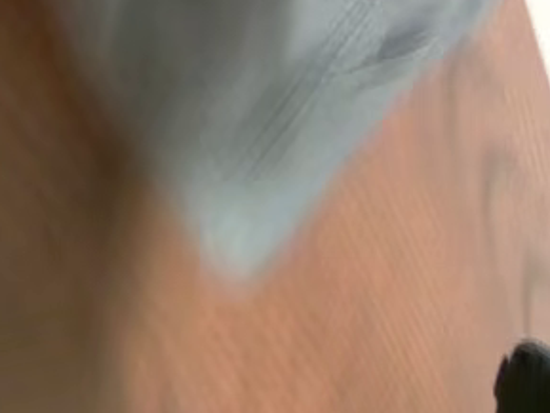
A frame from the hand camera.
i need the depth for the point at (276, 8)
=> approximately 23.3 cm
i need the depth for the point at (235, 280)
=> approximately 27.9 cm
i need the depth for the point at (438, 73)
=> approximately 35.6 cm
i need the depth for the point at (549, 160)
=> approximately 46.8 cm
i need the depth for the point at (145, 25)
=> approximately 20.2 cm
